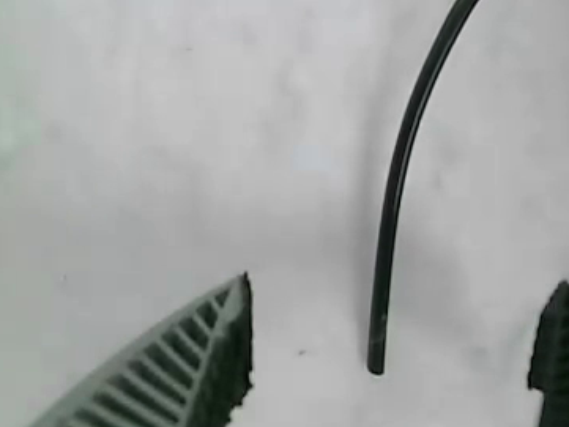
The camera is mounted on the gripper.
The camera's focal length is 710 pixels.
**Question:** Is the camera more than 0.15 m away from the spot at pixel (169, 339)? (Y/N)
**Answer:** N

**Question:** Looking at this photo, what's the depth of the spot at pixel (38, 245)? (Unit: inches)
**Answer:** 6.7 in

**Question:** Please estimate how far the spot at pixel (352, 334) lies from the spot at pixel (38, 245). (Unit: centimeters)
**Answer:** 7.6 cm

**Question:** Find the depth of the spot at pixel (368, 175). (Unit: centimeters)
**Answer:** 15.8 cm

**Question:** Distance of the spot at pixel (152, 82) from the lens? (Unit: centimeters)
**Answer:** 16.5 cm

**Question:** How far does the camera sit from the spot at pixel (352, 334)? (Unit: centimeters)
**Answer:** 15.9 cm

